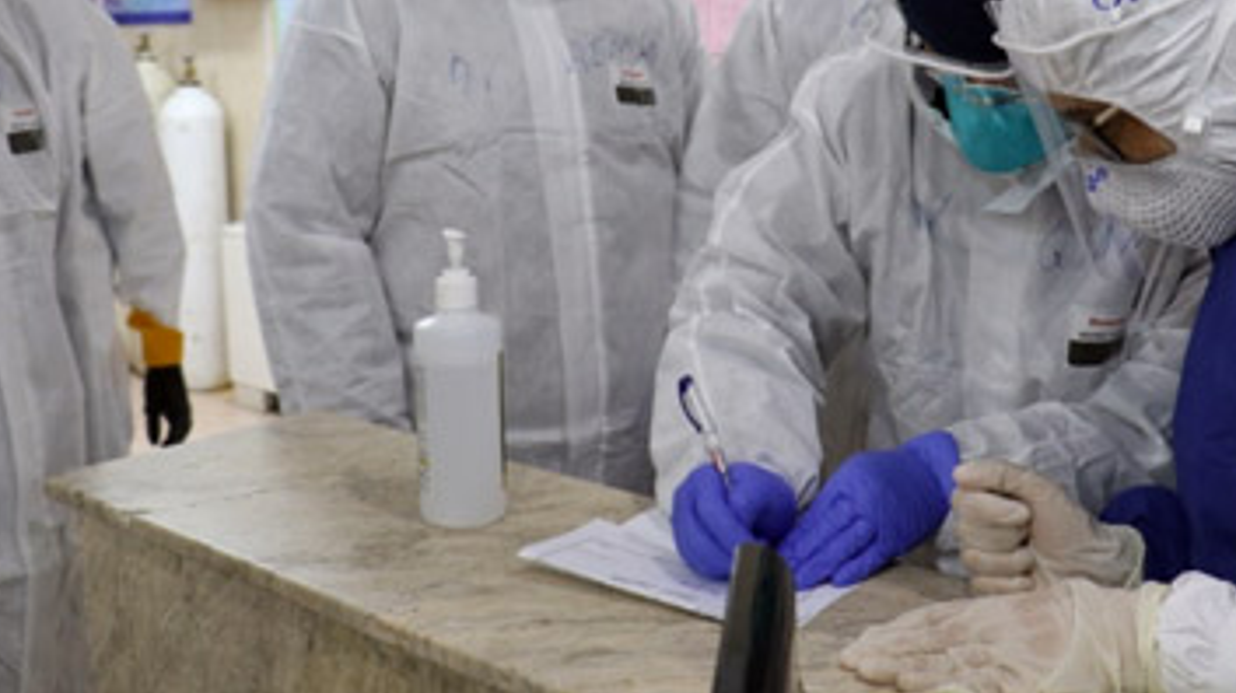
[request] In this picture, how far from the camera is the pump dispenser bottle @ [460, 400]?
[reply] 150 centimetres
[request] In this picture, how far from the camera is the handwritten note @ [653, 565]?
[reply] 145 centimetres
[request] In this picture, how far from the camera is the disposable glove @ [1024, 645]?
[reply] 127 centimetres
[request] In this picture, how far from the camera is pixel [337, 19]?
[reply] 223 centimetres
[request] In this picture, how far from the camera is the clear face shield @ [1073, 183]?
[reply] 163 centimetres
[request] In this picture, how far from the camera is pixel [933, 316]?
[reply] 171 centimetres
